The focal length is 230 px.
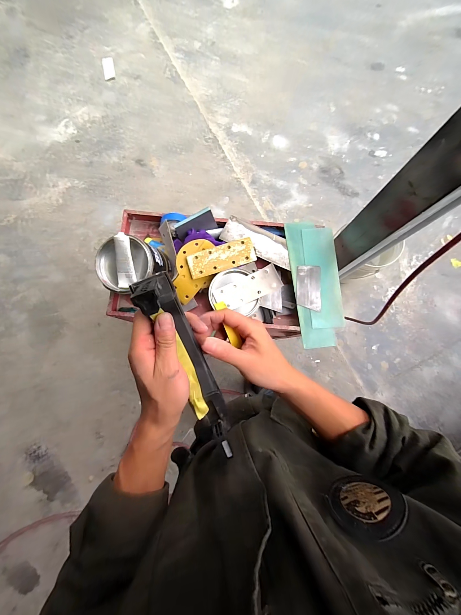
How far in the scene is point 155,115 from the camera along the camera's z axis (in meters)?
1.635

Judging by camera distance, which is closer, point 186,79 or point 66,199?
point 66,199

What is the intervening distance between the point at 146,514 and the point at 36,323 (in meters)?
1.547

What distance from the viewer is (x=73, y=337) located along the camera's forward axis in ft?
4.777

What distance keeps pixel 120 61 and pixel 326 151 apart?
5.337 ft

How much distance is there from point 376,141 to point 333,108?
389 millimetres

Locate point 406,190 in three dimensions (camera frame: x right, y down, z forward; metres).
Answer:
(0.355, -0.235, 0.471)

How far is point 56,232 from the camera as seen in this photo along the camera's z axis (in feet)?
4.937

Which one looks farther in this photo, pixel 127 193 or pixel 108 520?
pixel 127 193

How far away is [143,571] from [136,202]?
1739 millimetres

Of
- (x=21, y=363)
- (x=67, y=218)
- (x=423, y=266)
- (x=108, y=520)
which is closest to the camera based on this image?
(x=108, y=520)

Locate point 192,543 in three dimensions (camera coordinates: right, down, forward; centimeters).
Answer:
(-3.7, 22.8, 22.6)

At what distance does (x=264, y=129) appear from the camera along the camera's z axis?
66.69 inches

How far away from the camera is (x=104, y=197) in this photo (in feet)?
5.111

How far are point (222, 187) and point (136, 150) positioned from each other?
2.168 feet

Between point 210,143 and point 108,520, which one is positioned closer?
point 108,520

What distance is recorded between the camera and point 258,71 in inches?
69.99

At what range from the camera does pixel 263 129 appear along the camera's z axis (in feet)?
5.554

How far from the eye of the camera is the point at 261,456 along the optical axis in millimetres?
272

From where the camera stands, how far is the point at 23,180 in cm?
154.2

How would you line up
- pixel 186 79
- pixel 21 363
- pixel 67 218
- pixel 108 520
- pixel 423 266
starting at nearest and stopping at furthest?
pixel 108 520 → pixel 423 266 → pixel 21 363 → pixel 67 218 → pixel 186 79

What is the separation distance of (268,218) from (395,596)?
1637 mm

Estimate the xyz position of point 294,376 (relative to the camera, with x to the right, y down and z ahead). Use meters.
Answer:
(0.079, 0.085, 0.289)
